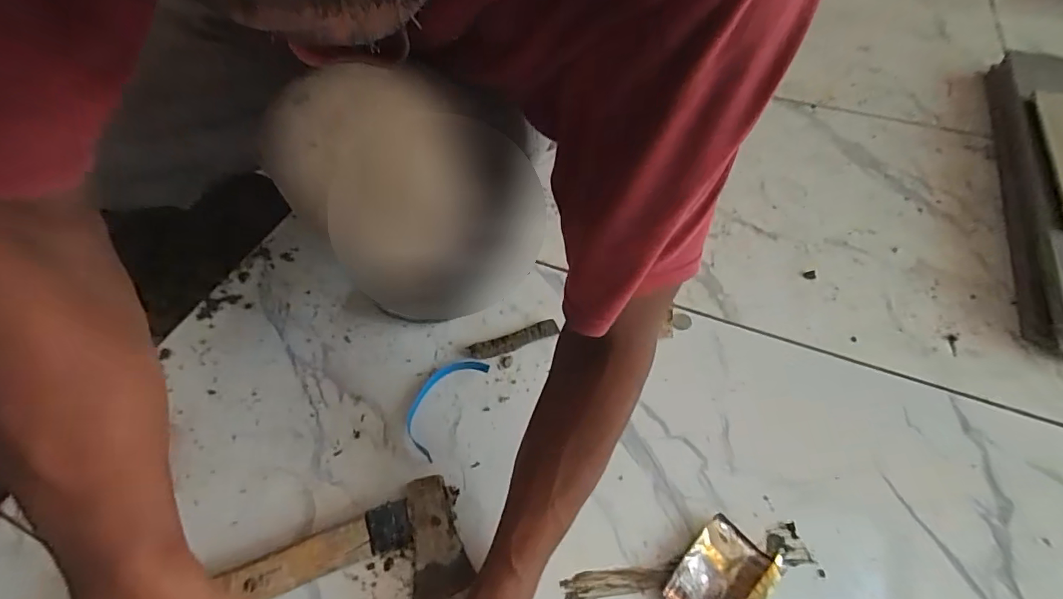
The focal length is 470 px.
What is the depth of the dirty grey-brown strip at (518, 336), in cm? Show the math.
Opposite edges: (468, 356), (558, 325)
Actual size ≈ 11.2 cm
Apparent size = √((558 − 468)² + (356 − 325)²) = 95 px
Depth = focal length × actual size / apparent size = 470 × 11.2 / 95 = 55.4 cm
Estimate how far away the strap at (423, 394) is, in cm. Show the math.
Opposite edges: (484, 362), (424, 457)
Actual size ≈ 12.3 cm
Apparent size = √((484 − 424)² + (457 − 362)²) = 112 px
Depth = focal length × actual size / apparent size = 470 × 12.3 / 112 = 51.6 cm
